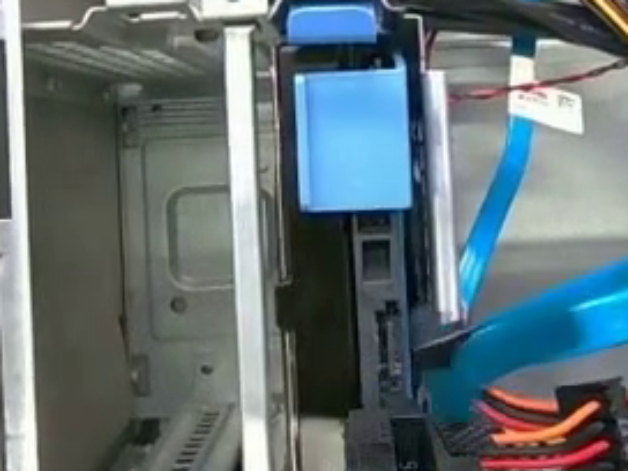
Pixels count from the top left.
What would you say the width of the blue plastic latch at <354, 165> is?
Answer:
0.022 m.
